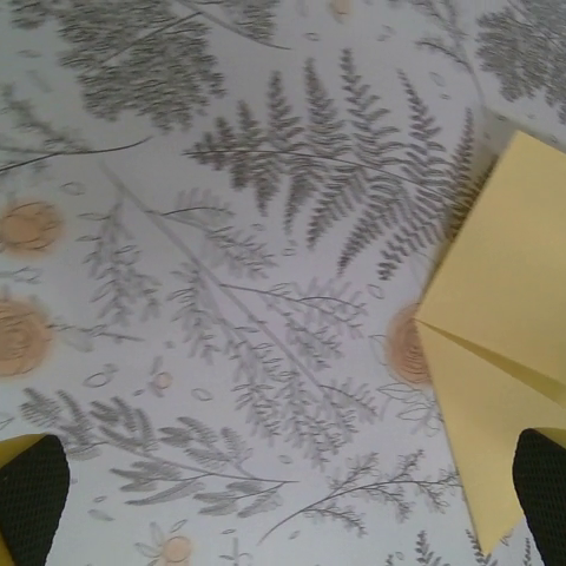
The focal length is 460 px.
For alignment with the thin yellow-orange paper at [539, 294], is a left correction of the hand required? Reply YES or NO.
NO
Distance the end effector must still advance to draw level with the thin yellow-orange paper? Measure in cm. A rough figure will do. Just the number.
12
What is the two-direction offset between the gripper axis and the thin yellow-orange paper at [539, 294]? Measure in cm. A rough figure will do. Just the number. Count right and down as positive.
12, 3
